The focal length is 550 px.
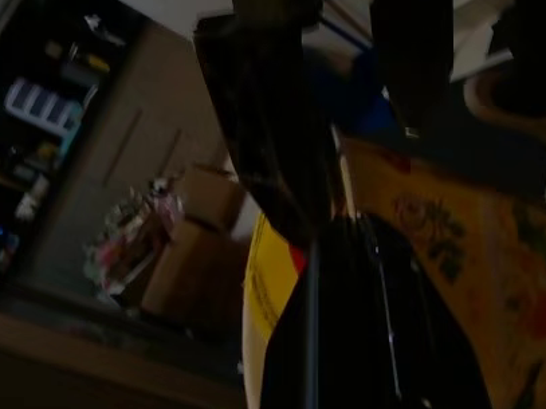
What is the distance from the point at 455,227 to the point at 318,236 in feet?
0.224

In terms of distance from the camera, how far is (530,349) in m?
0.165

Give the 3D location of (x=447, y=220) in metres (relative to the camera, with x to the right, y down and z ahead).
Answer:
(0.049, 0.004, 0.149)

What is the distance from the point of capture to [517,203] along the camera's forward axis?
0.177 metres

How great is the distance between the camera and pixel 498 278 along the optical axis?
0.164 metres

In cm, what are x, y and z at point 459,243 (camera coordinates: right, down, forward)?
(5.2, 1.1, 14.9)

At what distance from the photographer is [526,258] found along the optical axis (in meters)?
0.171

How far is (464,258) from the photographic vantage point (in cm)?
15.0

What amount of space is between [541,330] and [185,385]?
798mm

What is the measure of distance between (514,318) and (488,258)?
0.021 m

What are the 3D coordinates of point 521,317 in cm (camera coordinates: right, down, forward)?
(7.7, 3.5, 16.5)

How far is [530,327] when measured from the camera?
0.166 meters

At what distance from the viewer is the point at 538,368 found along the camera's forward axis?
167mm

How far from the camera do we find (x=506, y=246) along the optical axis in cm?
16.8

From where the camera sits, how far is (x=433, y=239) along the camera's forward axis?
0.143 meters
